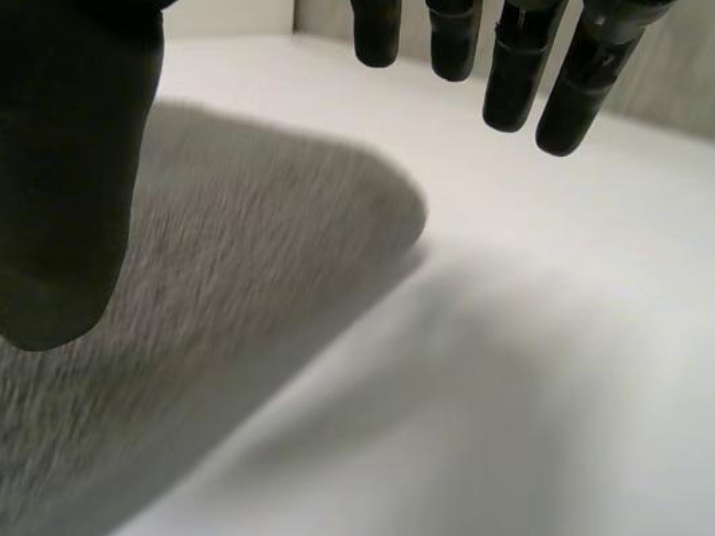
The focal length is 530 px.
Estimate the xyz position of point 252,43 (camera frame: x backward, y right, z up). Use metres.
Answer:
(-0.789, -0.157, 0.338)

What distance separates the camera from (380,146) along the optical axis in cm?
45.5

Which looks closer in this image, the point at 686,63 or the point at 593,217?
the point at 593,217

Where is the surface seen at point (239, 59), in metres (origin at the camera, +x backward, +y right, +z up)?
(-0.679, -0.153, 0.270)

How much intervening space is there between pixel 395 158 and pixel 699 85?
0.378m

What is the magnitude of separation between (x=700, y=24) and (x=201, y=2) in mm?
644

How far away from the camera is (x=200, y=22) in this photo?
0.782m

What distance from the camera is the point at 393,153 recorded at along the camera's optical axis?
0.445m

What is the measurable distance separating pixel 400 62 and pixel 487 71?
0.415 feet

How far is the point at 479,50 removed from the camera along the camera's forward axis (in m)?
0.715

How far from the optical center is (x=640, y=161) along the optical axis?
19.40 inches

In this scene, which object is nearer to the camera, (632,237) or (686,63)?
(632,237)

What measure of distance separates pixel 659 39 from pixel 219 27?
0.603m

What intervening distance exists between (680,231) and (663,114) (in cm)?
29.0

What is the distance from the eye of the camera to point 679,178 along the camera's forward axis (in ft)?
1.528

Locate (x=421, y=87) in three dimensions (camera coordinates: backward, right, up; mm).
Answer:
(-645, 79, 220)

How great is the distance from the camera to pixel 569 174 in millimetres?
444

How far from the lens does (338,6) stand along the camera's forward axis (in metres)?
0.853

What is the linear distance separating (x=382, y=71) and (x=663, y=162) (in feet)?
1.185

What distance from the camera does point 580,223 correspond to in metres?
0.369
